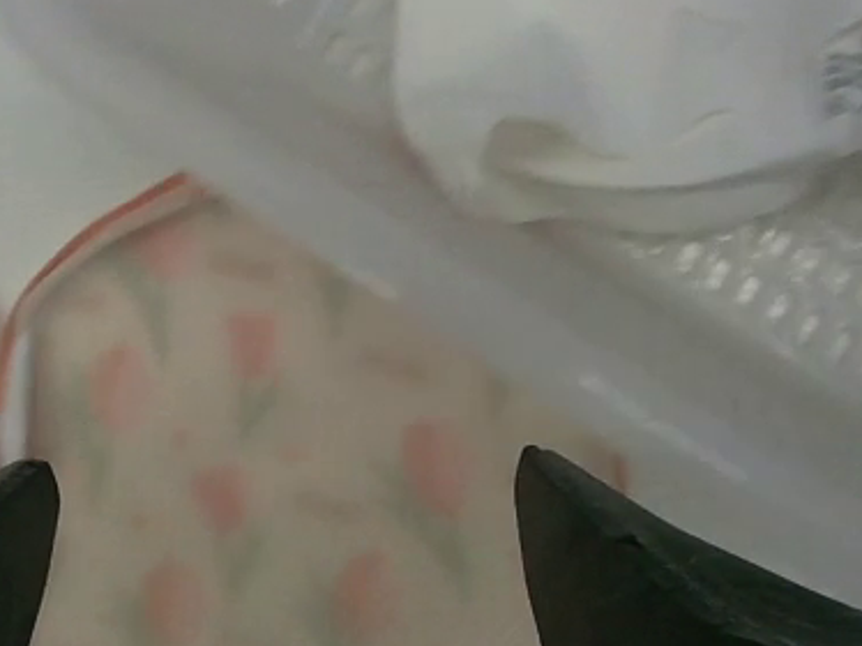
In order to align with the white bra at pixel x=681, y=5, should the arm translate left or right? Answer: Right
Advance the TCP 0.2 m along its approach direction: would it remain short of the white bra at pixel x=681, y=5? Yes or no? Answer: No
